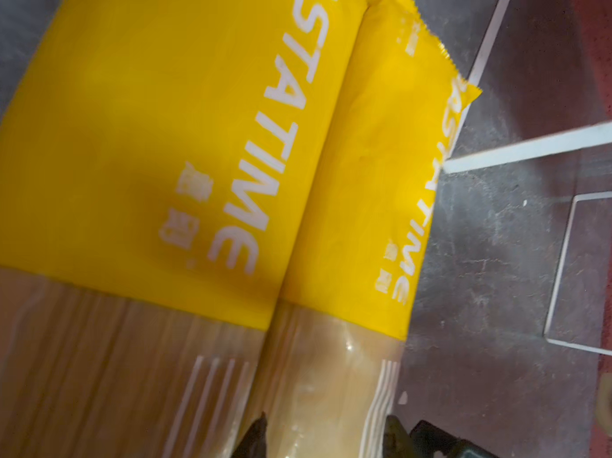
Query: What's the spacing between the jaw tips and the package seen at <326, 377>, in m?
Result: About 0.024 m.
